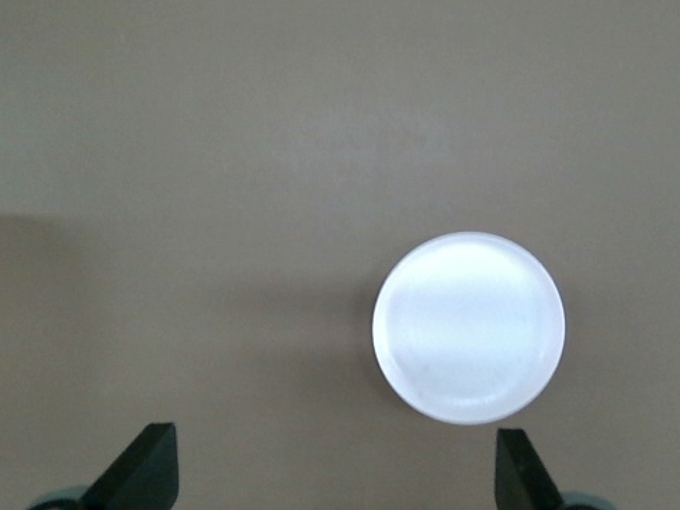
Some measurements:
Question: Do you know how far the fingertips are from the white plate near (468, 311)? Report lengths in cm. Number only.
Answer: 38.6

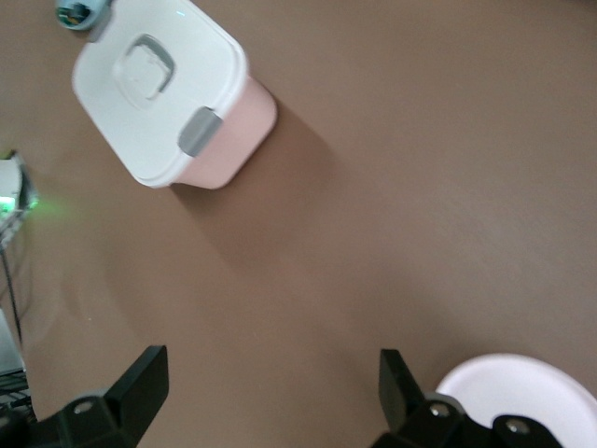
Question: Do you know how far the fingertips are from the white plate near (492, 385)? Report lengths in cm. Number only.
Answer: 37.1

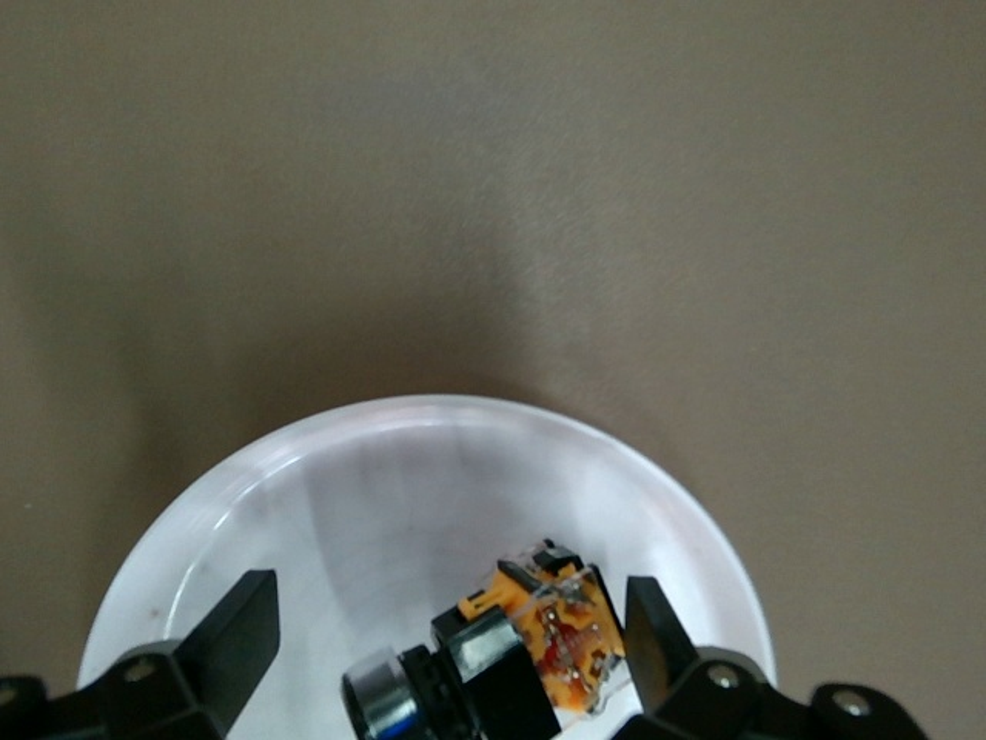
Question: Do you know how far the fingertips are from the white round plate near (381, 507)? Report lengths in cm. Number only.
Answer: 3.1

